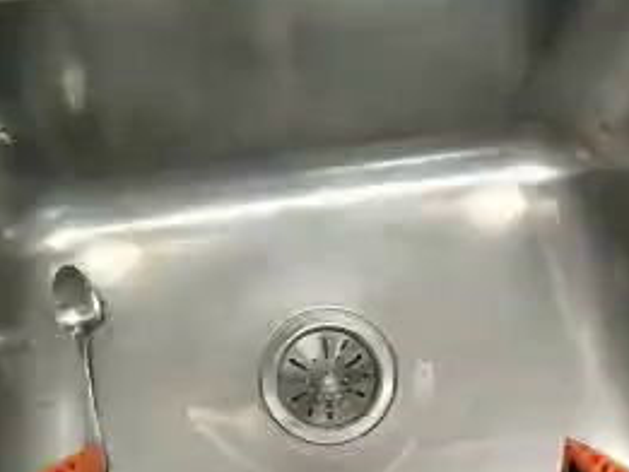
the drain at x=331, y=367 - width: 111 mm
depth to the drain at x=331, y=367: 486 mm
